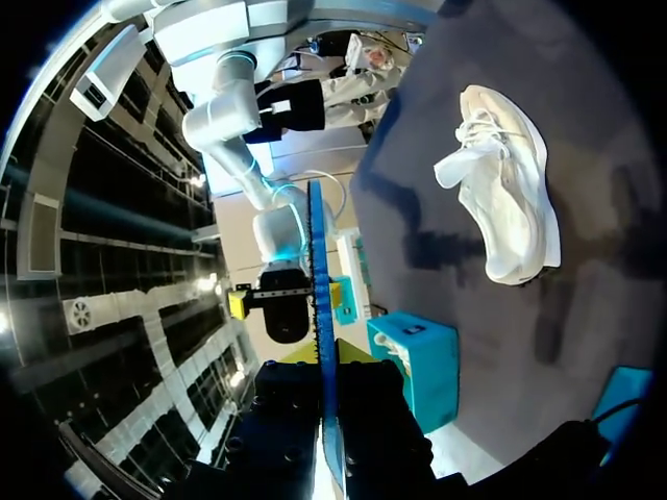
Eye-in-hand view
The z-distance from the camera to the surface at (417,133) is 17.7 in.
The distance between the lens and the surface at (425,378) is 16.5 in.
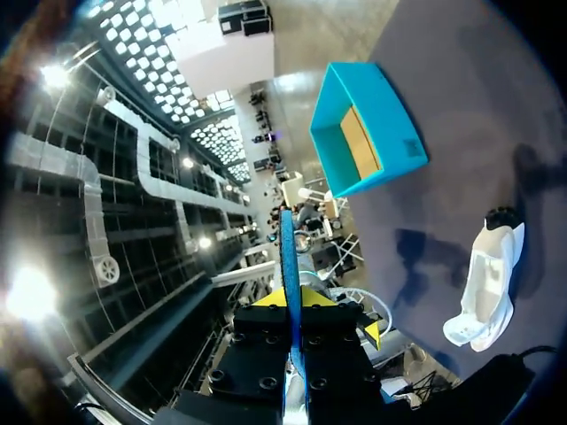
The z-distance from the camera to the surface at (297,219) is 145.2 in.
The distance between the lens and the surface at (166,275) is 172.4 in.
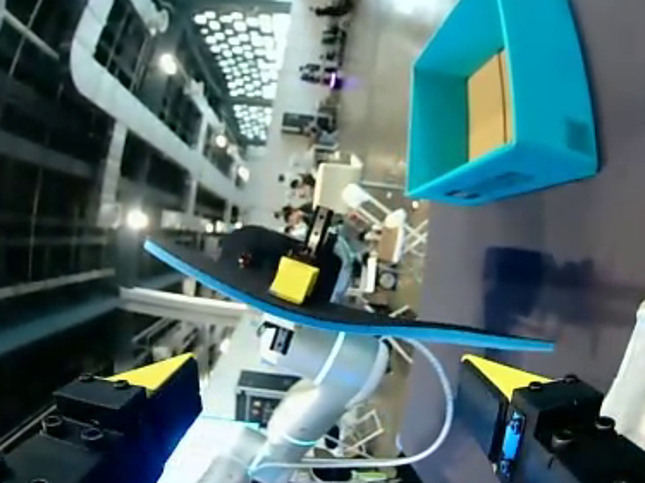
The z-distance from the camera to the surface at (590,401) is 2.4 in.
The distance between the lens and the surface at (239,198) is 306.7 in.
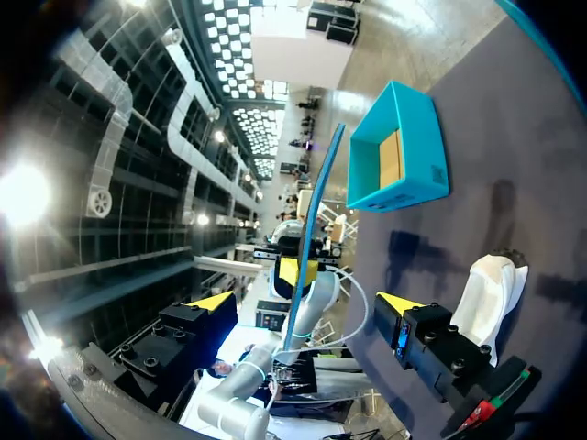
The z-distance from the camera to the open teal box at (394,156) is 23.9 in.
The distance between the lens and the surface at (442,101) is 13.3 in.
